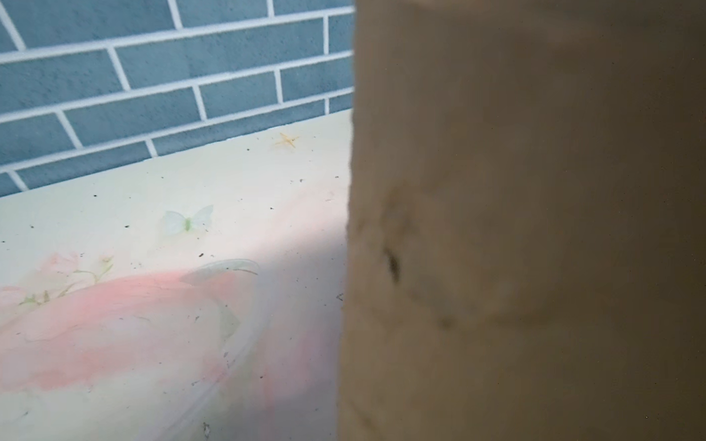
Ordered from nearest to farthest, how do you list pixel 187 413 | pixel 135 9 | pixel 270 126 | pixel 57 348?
1. pixel 187 413
2. pixel 57 348
3. pixel 135 9
4. pixel 270 126

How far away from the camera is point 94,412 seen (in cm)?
16.6

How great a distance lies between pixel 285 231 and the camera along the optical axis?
0.913 ft

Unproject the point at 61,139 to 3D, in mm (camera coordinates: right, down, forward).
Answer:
(-288, -73, 338)

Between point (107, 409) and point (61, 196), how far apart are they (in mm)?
223

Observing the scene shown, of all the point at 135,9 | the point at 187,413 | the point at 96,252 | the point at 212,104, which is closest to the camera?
the point at 187,413

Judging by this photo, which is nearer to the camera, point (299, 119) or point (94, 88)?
point (94, 88)

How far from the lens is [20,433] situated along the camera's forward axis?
15.7 cm

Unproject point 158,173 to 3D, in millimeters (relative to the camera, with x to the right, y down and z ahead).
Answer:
(-191, -40, 334)

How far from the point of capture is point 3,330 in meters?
0.203

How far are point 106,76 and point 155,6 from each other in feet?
0.249

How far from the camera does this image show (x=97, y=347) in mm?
196

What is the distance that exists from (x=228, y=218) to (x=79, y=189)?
0.153m

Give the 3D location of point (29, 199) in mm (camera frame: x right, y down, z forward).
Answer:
(-293, -17, 301)

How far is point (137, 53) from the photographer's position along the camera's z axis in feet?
1.109

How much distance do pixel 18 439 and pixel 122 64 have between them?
305 mm

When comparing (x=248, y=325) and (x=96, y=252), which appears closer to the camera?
(x=248, y=325)

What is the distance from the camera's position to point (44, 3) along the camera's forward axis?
29.1 centimetres

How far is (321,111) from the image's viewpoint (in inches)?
18.59

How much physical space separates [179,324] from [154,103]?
25.3cm

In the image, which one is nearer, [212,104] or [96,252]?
[96,252]

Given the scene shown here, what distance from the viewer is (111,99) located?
0.344 m

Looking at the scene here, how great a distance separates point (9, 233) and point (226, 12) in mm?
269
